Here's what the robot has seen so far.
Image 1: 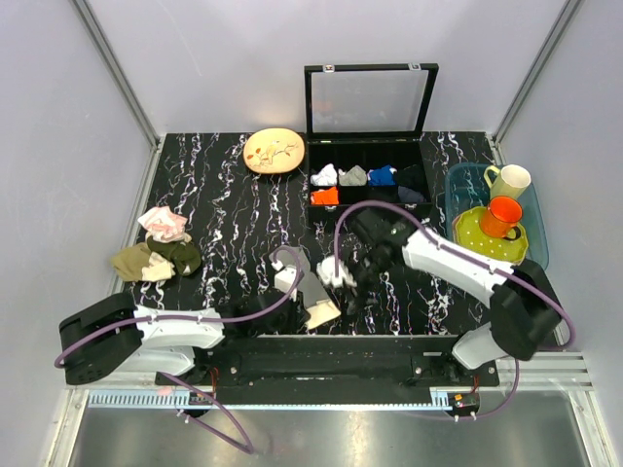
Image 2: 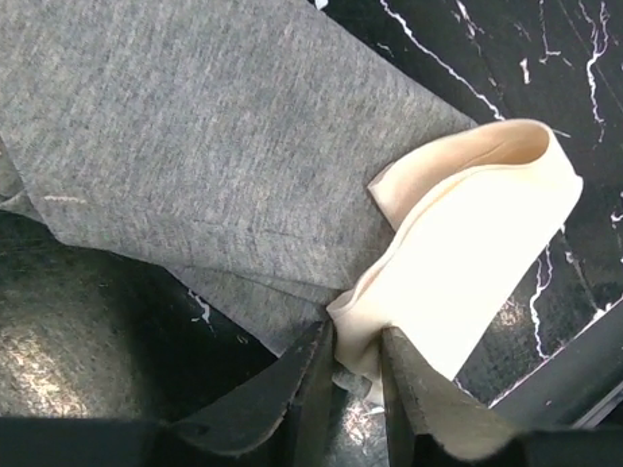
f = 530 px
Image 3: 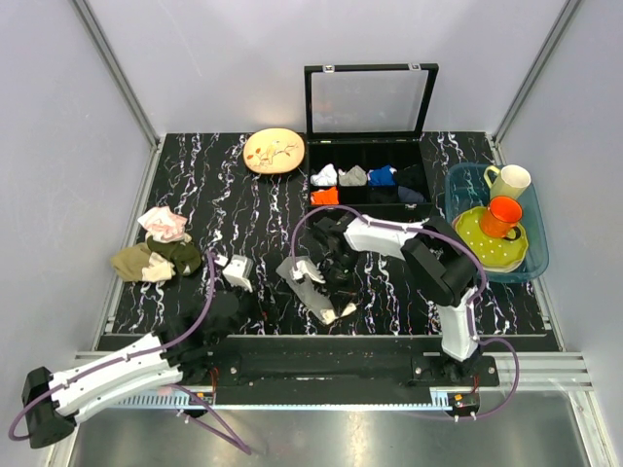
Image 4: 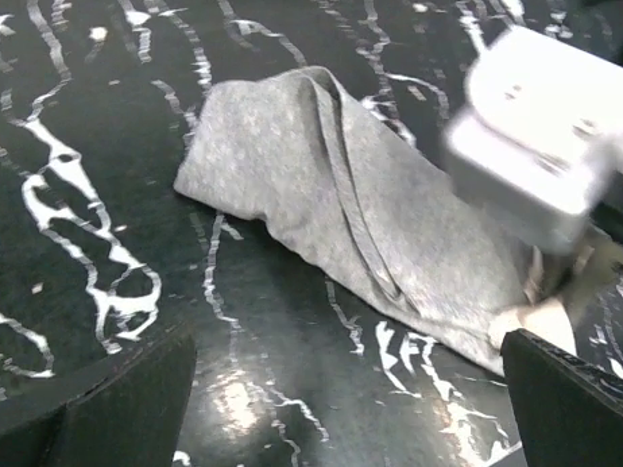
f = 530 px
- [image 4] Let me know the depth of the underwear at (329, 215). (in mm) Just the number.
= 247
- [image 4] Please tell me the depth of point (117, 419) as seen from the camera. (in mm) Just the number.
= 101
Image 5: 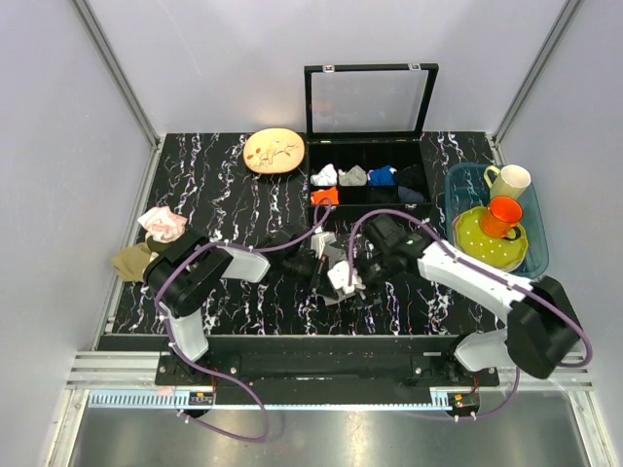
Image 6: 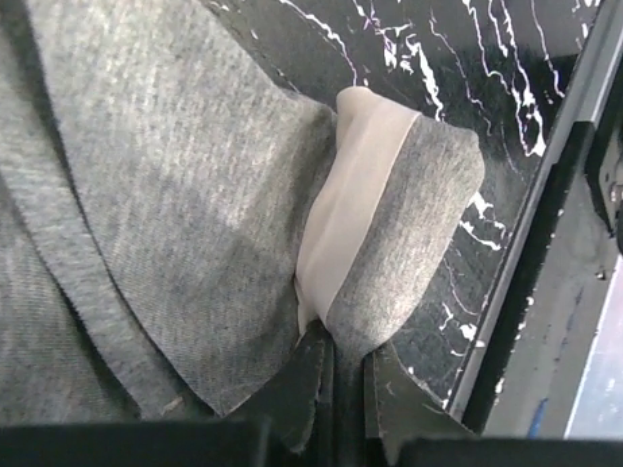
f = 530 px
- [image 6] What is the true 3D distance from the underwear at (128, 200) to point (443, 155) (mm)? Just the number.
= 67
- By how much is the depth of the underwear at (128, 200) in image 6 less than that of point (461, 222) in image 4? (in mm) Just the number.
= 163
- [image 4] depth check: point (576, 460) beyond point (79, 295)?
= no
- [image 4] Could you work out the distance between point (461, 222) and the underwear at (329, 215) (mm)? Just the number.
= 72
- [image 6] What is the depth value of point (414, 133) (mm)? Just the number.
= 117
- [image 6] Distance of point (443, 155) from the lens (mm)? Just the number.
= 119
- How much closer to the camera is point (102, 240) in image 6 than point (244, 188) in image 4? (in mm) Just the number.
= 136
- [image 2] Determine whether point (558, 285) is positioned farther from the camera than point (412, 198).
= yes
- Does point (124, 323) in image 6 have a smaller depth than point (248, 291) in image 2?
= yes
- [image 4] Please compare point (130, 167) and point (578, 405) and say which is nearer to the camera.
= point (578, 405)
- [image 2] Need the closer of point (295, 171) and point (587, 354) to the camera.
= point (295, 171)
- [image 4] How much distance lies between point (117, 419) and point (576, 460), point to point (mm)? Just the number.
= 89
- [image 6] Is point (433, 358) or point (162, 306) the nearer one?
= point (162, 306)
